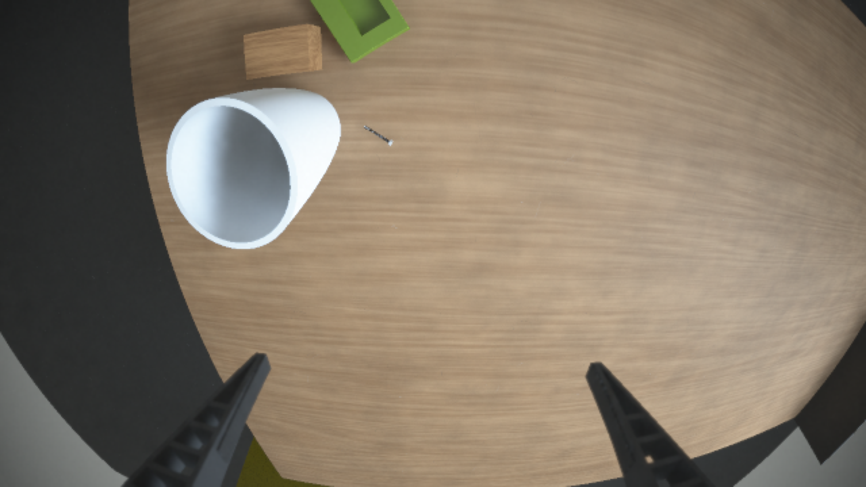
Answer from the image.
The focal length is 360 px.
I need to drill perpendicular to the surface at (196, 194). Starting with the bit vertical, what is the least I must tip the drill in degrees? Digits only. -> 89
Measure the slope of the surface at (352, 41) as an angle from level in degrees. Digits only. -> 1
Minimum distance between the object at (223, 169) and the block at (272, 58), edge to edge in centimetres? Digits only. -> 1.1
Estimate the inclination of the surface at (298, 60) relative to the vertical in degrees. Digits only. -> 90
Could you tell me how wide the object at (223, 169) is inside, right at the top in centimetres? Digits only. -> 8.1
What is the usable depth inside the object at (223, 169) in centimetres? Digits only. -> 12.6
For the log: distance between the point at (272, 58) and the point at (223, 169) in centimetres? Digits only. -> 9.0
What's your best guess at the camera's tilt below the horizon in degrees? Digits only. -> 61
